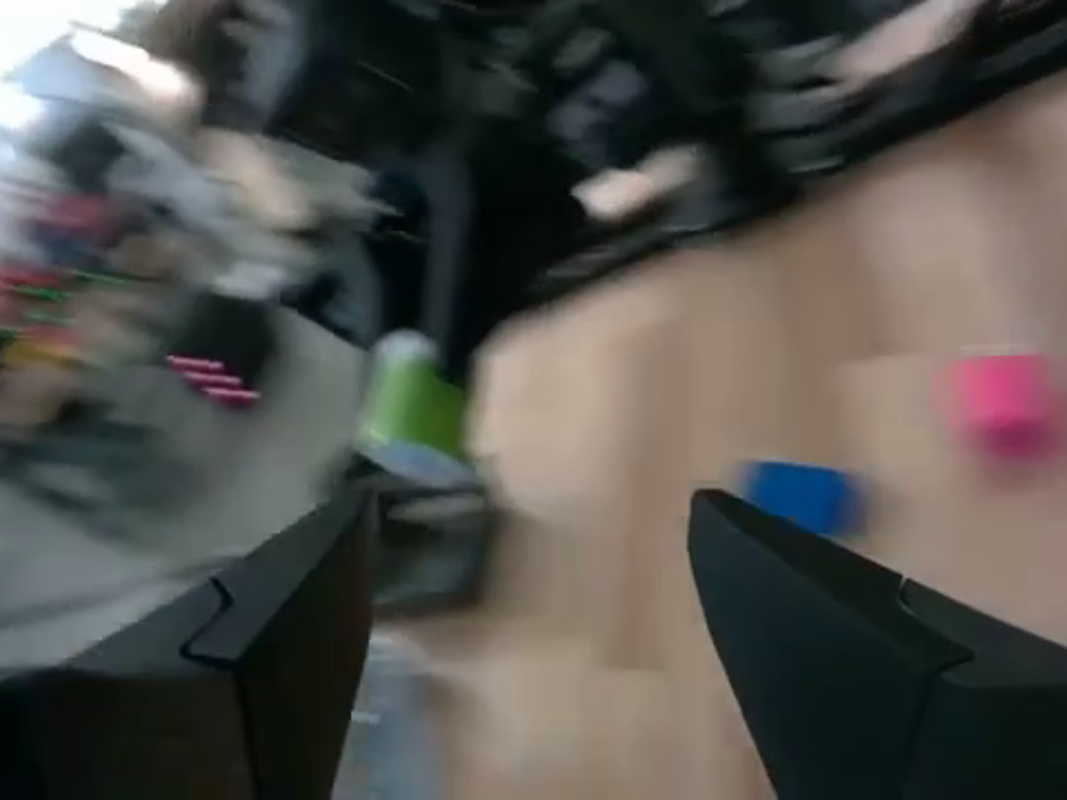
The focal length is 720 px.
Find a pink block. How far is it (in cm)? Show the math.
Pixel: (1005, 414)
Edge pixels: (1004, 354), (1004, 456)
Size in the image = 456 − 354 = 102 px
Actual size ≈ 4.9 cm
Distance = focal length × actual size / size in the image = 720 × 4.9 / 102 = 34.6 cm
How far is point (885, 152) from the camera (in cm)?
53.3
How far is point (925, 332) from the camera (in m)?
0.42
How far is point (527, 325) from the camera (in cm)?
70.4
